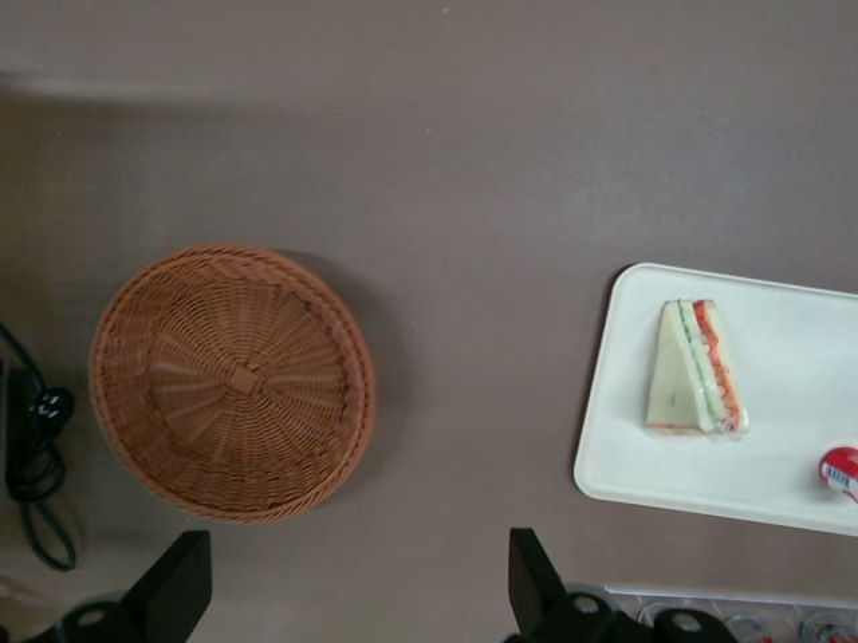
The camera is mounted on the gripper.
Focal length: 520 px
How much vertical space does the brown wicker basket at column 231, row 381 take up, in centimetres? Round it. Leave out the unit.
6
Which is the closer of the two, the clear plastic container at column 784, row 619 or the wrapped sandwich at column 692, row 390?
wrapped sandwich
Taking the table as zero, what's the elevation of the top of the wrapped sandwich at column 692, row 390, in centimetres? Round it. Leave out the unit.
11
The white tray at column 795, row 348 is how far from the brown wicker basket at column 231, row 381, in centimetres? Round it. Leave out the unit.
60
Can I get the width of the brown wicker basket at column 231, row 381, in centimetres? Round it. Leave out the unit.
29
